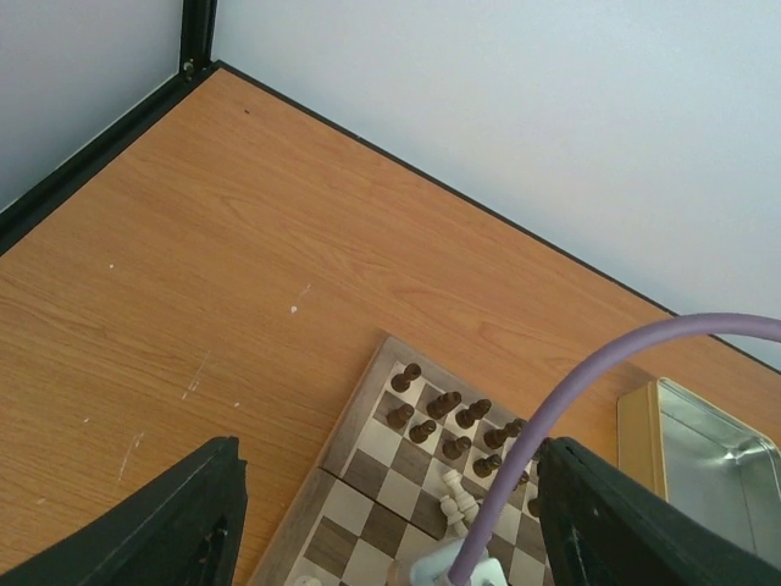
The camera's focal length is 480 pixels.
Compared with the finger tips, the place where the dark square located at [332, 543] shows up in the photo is lower.
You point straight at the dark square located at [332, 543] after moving 0.041 m left and 0.226 m down.
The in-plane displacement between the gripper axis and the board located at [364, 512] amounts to 0.020 m left and 0.223 m down.
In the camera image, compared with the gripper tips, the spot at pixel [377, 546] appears lower.
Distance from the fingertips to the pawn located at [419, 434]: 0.312 m.
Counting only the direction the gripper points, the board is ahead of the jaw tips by 0.181 m.
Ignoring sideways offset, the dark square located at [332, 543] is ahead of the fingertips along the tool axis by 0.157 m.
